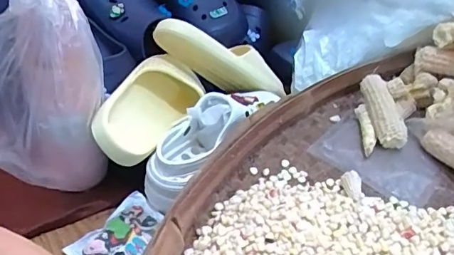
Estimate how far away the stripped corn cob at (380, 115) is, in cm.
63.1
